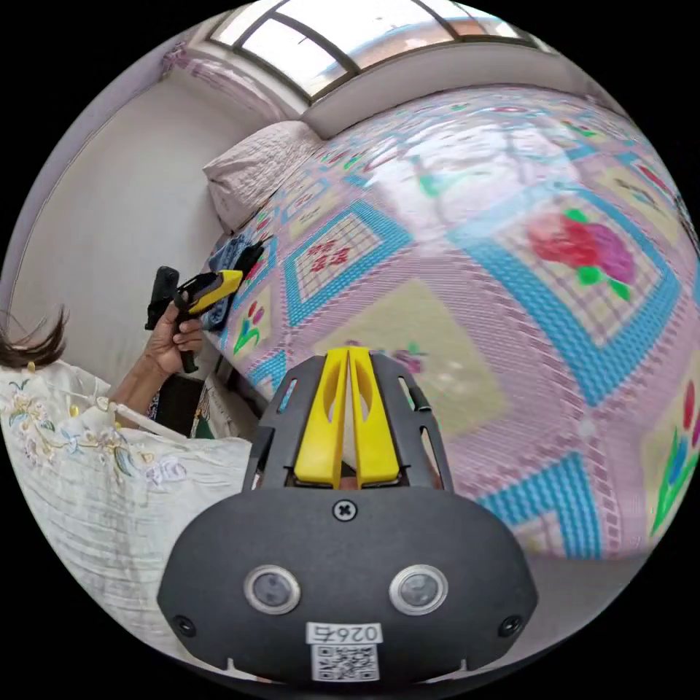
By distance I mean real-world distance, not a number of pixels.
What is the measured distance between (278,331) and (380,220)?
0.918 ft

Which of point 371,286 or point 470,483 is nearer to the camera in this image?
point 470,483

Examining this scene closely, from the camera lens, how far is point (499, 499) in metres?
0.116

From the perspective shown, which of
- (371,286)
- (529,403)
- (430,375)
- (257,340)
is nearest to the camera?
(529,403)

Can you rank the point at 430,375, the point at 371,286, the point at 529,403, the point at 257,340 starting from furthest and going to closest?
the point at 257,340, the point at 371,286, the point at 430,375, the point at 529,403

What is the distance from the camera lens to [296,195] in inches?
29.10

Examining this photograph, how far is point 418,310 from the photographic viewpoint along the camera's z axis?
222mm

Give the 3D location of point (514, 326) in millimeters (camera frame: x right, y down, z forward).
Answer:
(152, -27, 155)

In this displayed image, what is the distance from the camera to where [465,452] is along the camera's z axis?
14.9 cm

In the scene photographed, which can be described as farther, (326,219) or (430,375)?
(326,219)

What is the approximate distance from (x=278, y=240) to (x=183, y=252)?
4.724 ft

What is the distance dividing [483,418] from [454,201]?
0.305 metres

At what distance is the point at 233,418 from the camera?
3.254 ft

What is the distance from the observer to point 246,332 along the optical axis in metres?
0.475

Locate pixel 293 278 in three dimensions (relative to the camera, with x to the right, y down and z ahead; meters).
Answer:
(-0.126, -0.167, 0.423)

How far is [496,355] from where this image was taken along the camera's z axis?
0.159m

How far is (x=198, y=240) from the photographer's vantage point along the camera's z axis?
1.320 m

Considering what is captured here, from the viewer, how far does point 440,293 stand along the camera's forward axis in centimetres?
21.2

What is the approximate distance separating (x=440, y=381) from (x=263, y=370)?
31.0 cm

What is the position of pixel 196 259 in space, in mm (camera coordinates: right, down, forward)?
(-1337, -824, 1371)

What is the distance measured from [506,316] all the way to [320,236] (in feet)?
1.367

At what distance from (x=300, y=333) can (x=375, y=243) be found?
0.632 ft

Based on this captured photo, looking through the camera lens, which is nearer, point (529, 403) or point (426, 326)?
point (529, 403)
